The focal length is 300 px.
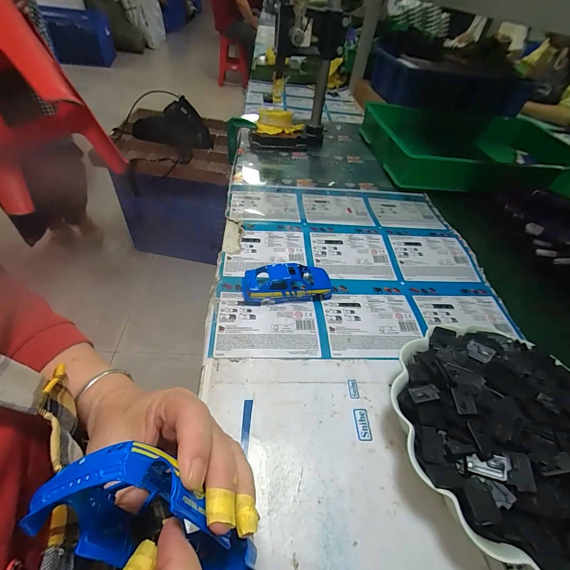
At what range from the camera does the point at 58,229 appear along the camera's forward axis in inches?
55.20

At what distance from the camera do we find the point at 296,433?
1.027ft

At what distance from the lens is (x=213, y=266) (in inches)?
63.47

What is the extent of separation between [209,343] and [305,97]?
3.674ft

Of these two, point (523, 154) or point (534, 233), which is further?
point (523, 154)

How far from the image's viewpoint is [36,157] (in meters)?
1.244

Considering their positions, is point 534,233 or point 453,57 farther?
point 453,57

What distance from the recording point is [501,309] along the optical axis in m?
0.465

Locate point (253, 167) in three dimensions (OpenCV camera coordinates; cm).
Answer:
(-7.5, -27.6, 70.8)

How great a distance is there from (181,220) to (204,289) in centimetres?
45.7

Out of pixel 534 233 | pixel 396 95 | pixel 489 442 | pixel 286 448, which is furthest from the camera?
pixel 396 95

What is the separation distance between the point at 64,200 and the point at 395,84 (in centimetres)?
143.7

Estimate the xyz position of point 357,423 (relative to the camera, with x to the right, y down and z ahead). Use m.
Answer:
(0.078, 0.149, 0.326)

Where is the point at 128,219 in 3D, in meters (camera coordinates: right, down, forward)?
(-0.699, -0.292, 1.341)

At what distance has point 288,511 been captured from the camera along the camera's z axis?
0.265 m

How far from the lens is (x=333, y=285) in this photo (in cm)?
47.0

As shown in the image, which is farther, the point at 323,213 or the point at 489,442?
the point at 323,213

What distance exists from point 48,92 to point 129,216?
0.725 meters

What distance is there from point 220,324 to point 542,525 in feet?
1.137

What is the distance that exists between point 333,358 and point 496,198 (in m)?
0.586

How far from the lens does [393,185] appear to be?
2.305 feet

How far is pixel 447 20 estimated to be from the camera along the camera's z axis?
166.7cm

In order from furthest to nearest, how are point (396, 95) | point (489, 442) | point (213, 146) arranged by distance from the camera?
point (213, 146), point (396, 95), point (489, 442)
